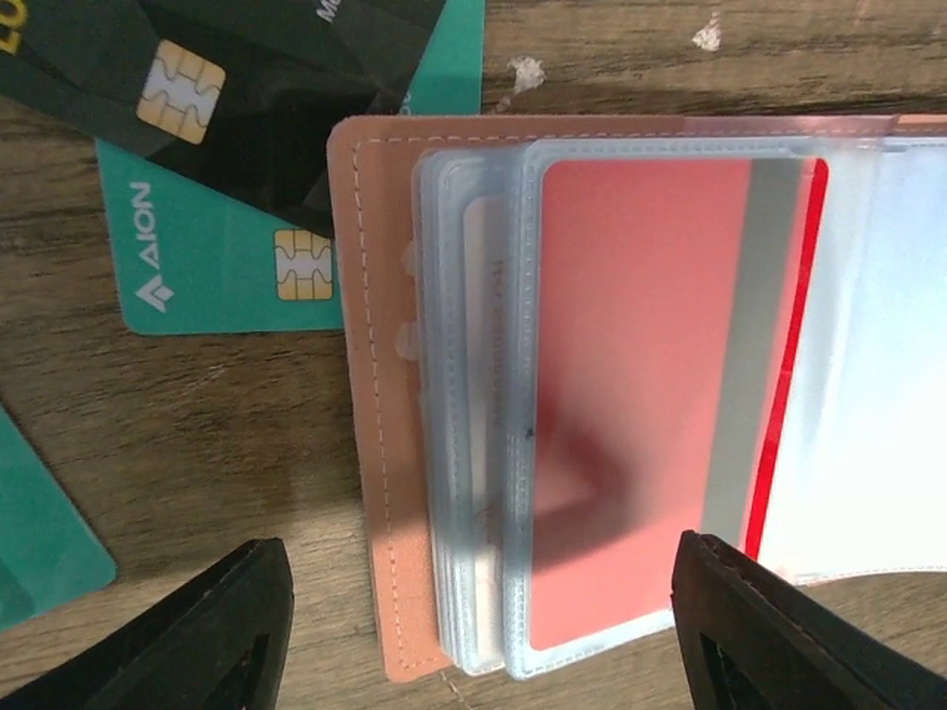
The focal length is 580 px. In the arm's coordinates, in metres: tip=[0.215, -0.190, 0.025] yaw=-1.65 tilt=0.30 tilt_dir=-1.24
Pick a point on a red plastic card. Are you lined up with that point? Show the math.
Red plastic card: at (637, 372)
Where the gripper would land: (476, 555)
Error right in the image ≈ 0.027 m
Error up in the image ≈ 0.031 m
Image right, in the arm's axes = (cos(yaw), sin(yaw)) = (cos(-1.65), sin(-1.65)) = (-0.079, -0.997)
Image up, in the arm's axes = (-sin(yaw), cos(yaw)) = (0.997, -0.079)
Move = error right · image right + error up · image up = 0.027 · (-0.079, -0.997) + 0.031 · (0.997, -0.079) = (0.029, -0.029) m
Goal = tip + move = (0.215, -0.190) + (0.029, -0.029) = (0.244, -0.219) m
Distance to move = √(0.029² + (-0.029)²) = 0.041 m
Lined up (within 0.02 m)? 0.041 ≥ 0.02, so no
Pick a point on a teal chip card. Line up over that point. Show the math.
Teal chip card: at (224, 252)
Where the gripper would land: (476, 555)
Error right in the image ≈ -0.035 m
Error up in the image ≈ 0.051 m
Image right, in the arm's axes = (cos(yaw), sin(yaw)) = (cos(-1.65), sin(-1.65)) = (-0.079, -0.997)
Image up, in the arm's axes = (-sin(yaw), cos(yaw)) = (0.997, -0.079)
Move = error right · image right + error up · image up = -0.035 · (-0.079, -0.997) + 0.051 · (0.997, -0.079) = (0.054, 0.031) m
Goal = tip + move = (0.215, -0.190) + (0.054, 0.031) = (0.269, -0.159) m
Distance to move = √(0.054² + 0.031²) = 0.062 m
Lined up to begin with (within 0.02 m)? 0.062 ≥ 0.02, so no
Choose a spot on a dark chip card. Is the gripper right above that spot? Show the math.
Dark chip card: at (224, 76)
Where the gripper would land: (476, 555)
Error right in the image ≈ -0.031 m
Error up in the image ≈ 0.076 m
Image right, in the arm's axes = (cos(yaw), sin(yaw)) = (cos(-1.65), sin(-1.65)) = (-0.079, -0.997)
Image up, in the arm's axes = (-sin(yaw), cos(yaw)) = (0.997, -0.079)
Move = error right · image right + error up · image up = -0.031 · (-0.079, -0.997) + 0.076 · (0.997, -0.079) = (0.078, 0.025) m
Goal = tip + move = (0.215, -0.190) + (0.078, 0.025) = (0.293, -0.165) m
Distance to move = √(0.078² + 0.025²) = 0.082 m
Lined up (within 0.02 m)? 0.082 ≥ 0.02, so no
